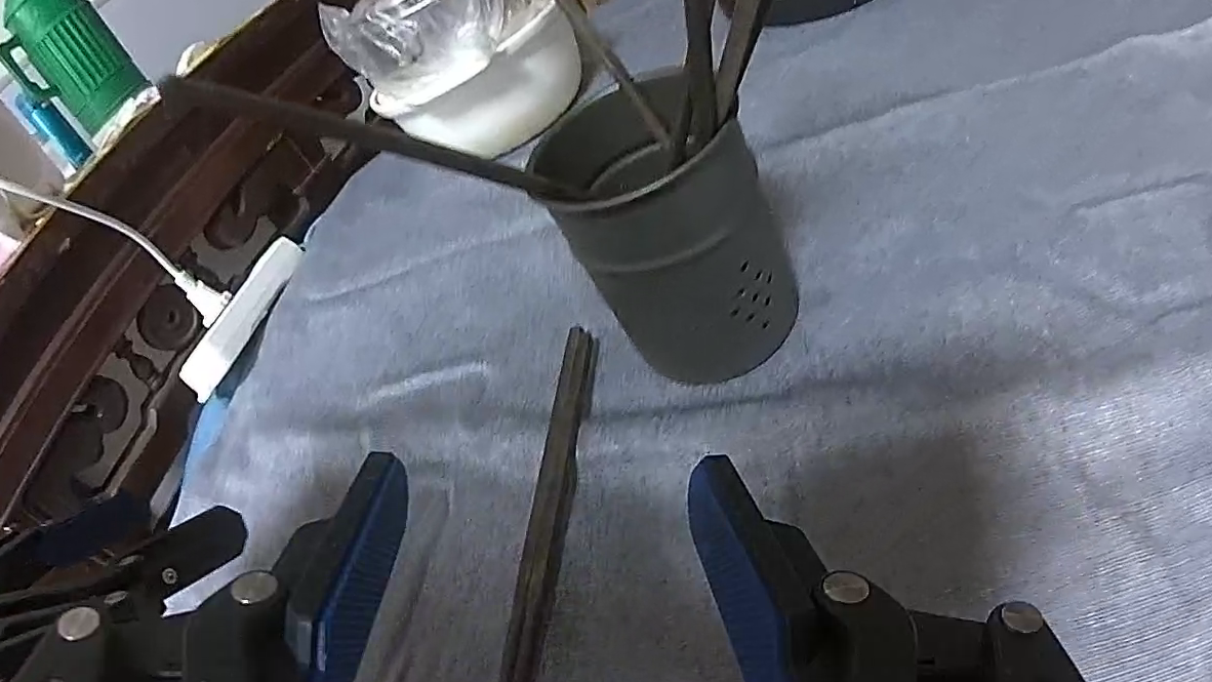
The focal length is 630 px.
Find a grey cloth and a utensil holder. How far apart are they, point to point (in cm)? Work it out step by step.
Grey cloth: pixel (1061, 193), depth ≈ 20.4 cm
Utensil holder: pixel (685, 257), depth ≈ 20.1 cm
Gap in the image plane ≈ 18.5 cm
Depth gap = 20.4 - 20.1 = 0.3 cm
Distance = √(gap in the image plane² + depth gap²) = √(18.5² + 0.3²) = 18.5 cm
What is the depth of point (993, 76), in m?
0.271
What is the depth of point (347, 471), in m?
0.319
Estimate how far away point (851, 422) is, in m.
0.201
